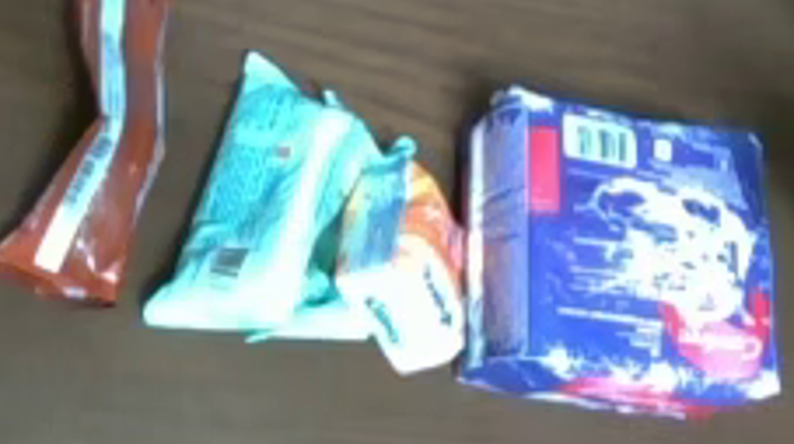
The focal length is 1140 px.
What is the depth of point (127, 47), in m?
0.442
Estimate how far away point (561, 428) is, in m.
0.501
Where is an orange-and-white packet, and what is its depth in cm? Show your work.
Pixel: (400, 232)
Opposite edges: (341, 256), (459, 256)
Size in pixels = 459 - 341 = 118 px
Physical size ≈ 4.7 cm
Depth = focal length * physical size / size in pixels = 1140 * 4.7 / 118 = 45.4 cm
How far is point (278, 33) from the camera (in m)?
0.498
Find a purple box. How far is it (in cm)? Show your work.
Pixel: (620, 225)
Opposite edges: (617, 408), (630, 121)
Size in pixels = sqrt((630 - 617)^2 + (408 - 121)^2) = 287 px
Physical size ≈ 12.0 cm
Depth = focal length * physical size / size in pixels = 1140 * 12.0 / 287 = 47.7 cm
